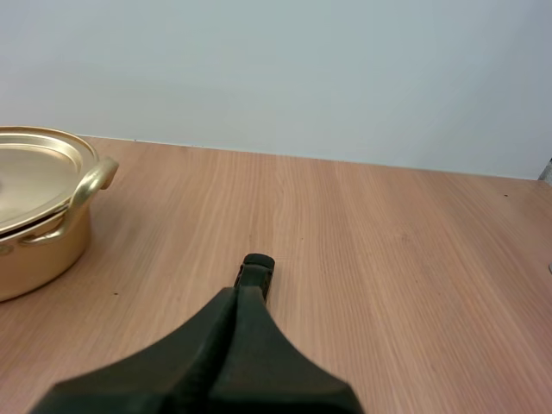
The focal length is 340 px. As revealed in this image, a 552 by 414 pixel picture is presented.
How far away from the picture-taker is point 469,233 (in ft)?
1.24

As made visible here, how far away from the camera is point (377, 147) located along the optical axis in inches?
18.77

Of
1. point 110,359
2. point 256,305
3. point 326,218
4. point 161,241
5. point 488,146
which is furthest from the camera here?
point 488,146

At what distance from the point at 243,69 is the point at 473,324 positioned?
36.9 cm

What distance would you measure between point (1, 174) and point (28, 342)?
0.407 ft

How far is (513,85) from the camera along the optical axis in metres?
0.43

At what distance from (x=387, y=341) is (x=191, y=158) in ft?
1.08

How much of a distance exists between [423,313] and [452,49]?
0.32m

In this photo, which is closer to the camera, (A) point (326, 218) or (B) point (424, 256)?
(B) point (424, 256)

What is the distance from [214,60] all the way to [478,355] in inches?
16.07

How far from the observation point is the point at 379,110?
1.467 ft

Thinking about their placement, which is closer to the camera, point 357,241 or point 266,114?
point 357,241

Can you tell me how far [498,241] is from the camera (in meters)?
0.37

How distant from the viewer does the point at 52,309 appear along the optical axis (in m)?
0.24

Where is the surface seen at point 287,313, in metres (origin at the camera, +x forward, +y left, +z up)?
(0.264, -0.007, -0.081)

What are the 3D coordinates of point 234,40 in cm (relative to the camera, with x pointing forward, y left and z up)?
(39.8, 5.3, 20.4)

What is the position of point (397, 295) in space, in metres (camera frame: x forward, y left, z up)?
(0.290, -0.104, -0.074)

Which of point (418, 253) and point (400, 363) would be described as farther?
point (418, 253)

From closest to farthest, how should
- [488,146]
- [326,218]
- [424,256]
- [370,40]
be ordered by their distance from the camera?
[424,256] → [326,218] → [370,40] → [488,146]

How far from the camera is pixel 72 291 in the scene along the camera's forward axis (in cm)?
25.8

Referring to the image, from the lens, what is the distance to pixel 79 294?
25.7 cm

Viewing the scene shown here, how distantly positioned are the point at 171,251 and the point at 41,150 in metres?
0.15

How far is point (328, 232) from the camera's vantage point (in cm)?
35.3
